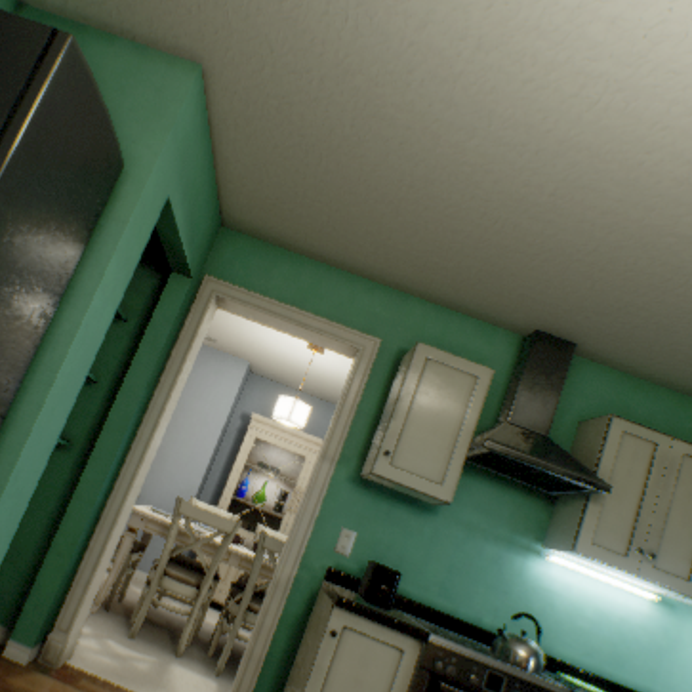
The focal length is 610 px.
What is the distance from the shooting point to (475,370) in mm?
3139

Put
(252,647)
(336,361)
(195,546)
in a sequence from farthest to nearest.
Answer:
(336,361), (195,546), (252,647)

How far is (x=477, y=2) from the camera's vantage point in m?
1.71

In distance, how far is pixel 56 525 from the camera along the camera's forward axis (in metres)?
2.93

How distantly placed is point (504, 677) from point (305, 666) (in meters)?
0.81

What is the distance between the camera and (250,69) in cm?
219

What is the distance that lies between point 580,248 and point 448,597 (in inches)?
70.4

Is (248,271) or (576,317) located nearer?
(576,317)

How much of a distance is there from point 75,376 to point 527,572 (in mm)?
2459

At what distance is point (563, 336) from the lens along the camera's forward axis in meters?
3.41

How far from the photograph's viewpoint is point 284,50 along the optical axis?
2.06m

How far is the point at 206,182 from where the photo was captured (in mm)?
2859

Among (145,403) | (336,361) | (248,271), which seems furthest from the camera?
(336,361)

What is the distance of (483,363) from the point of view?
3.50 metres

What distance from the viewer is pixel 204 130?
256cm

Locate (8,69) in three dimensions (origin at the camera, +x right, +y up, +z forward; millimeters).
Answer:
(-839, 681, 1446)

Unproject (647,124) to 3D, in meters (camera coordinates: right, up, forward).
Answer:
(0.83, 0.62, 1.94)

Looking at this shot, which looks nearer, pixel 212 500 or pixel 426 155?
pixel 426 155

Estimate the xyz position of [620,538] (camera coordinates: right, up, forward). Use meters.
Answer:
(1.25, -0.92, 3.04)

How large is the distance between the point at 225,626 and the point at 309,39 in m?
3.56

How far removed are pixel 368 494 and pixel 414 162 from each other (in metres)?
1.68

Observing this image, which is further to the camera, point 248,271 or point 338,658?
point 248,271

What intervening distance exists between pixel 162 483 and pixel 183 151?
14.5 feet
